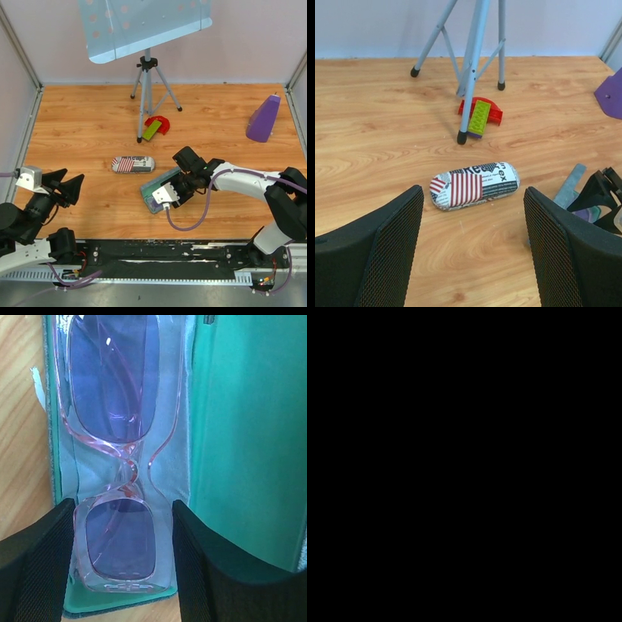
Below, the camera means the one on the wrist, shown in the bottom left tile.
What's the z-distance of the sunglasses located at x=110, y=422 from the camera? Use mm. Tell me briefly.
It's about 137 mm away.

If you stretched a string from the spot at x=210, y=460 straight to the sunglasses located at x=110, y=422, how long would it be? Use mm. Tell me briefly.
roughly 48 mm

Give me the range from the camera to the spot at x=116, y=509. Use mm. Tell me briefly.
That's 145 mm.

Estimate how far the spot at x=28, y=460 lies from the spot at x=163, y=396 in the physical scene. Use mm. Tell me briefly.
roughly 67 mm

